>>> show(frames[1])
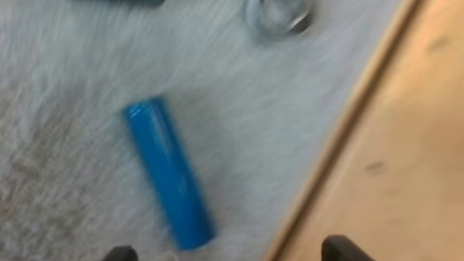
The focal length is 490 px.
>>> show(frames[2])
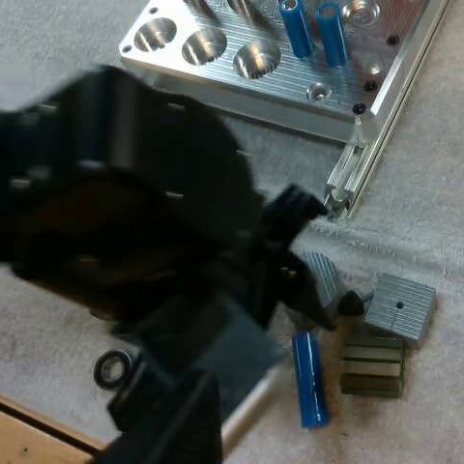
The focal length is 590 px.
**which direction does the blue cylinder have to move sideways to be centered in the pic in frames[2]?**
left

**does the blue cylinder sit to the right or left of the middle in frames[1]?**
left

